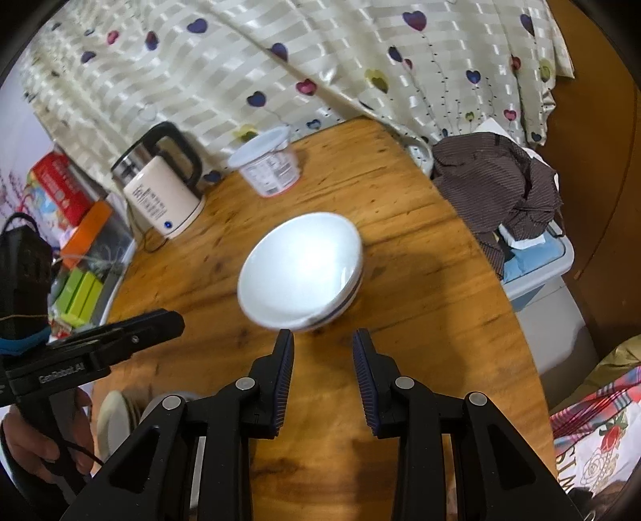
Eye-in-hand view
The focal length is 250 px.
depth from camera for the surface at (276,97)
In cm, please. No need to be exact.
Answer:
49 cm
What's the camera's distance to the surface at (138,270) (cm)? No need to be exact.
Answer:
52 cm
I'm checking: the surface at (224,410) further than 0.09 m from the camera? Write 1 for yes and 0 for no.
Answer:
0
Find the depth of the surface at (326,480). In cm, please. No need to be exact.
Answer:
14 cm
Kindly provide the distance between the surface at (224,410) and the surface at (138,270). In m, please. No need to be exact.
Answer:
0.64 m
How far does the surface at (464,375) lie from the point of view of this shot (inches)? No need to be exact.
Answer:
6 in
